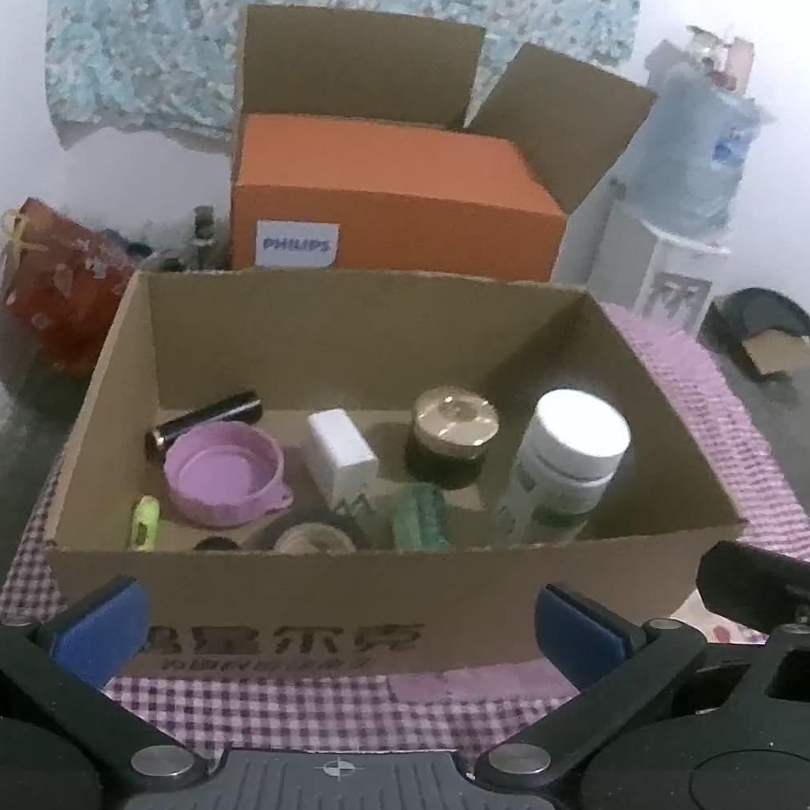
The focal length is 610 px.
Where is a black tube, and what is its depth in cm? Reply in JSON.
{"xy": [204, 421], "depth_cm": 38.1}
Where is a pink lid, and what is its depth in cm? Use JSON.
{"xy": [229, 479], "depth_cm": 36.1}
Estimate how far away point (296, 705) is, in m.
0.27
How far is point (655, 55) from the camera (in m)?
1.11
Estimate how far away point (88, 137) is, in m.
1.20
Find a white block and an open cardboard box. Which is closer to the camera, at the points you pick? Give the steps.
White block: pixel (341, 450), depth ≈ 34.2 cm
Open cardboard box: pixel (354, 600), depth ≈ 23.2 cm
Depths: 23.2 < 34.2
Answer: open cardboard box
